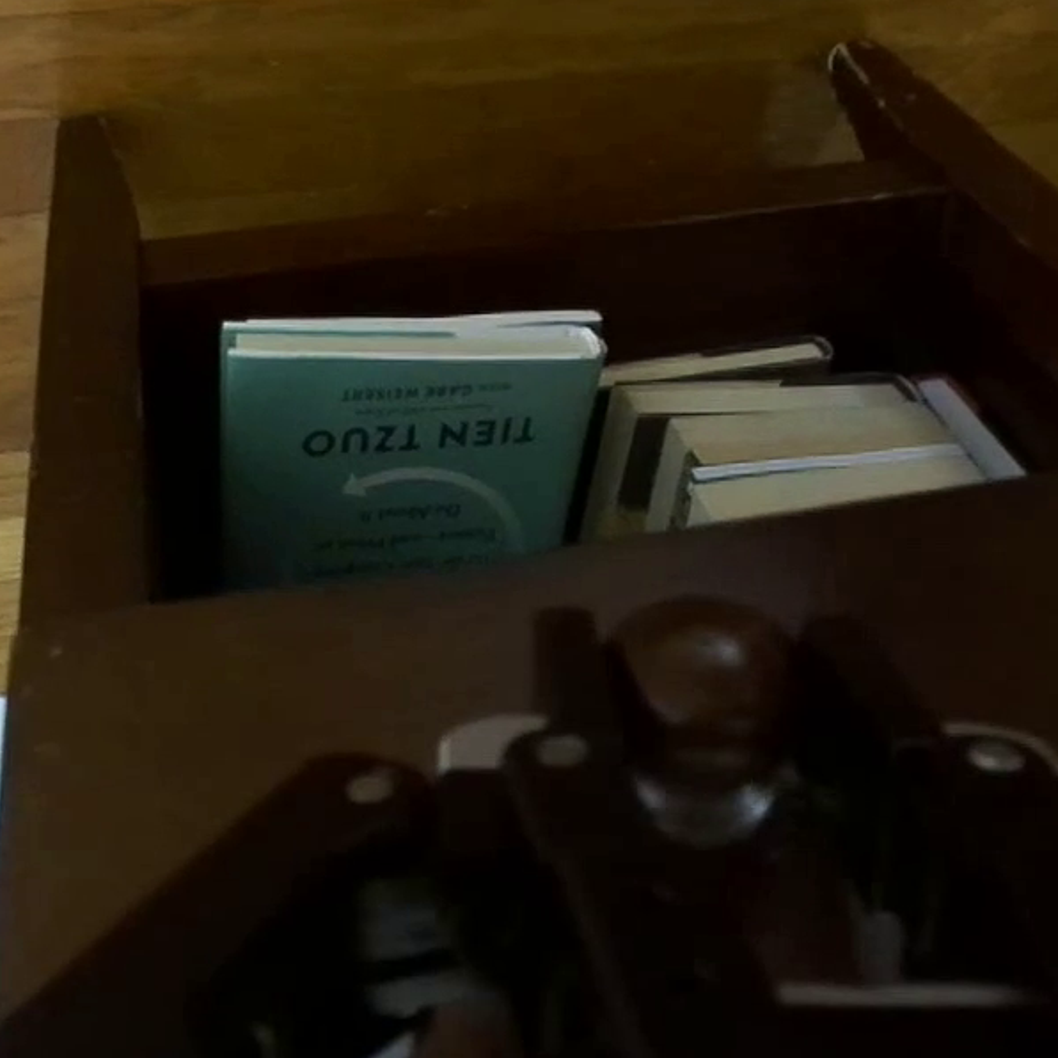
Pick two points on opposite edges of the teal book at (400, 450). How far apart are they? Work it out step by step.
True size ≈ 16.0 cm
Opposite edges: (220, 456), (580, 445)
Size in pixels = sqrt((580 - 220)^2 + (456 - 445)^2) = 360 px
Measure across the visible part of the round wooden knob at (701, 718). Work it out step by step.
True size ≈ 2.5 cm
Opposite edges: (701, 597), (701, 792)
Size in pixels = 792 - 597 = 195 px
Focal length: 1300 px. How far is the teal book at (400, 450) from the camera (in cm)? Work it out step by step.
Distance from the camera = focal length * true size / size in pixels = 1300 * 16.0 / 360 = 57.8 cm
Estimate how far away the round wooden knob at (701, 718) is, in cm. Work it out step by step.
Distance from the camera = focal length * true size / size in pixels = 1300 * 2.5 / 195 = 16.7 cm
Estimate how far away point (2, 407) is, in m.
0.794
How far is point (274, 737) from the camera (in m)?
0.183
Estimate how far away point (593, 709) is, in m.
0.135
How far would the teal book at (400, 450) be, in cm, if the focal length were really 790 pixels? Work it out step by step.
Distance from the camera = focal length * true size / size in pixels = 790 * 16.0 / 360 = 35.1 cm
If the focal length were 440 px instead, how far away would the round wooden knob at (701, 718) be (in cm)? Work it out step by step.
Distance from the camera = focal length * true size / size in pixels = 440 * 2.5 / 195 = 5.6 cm
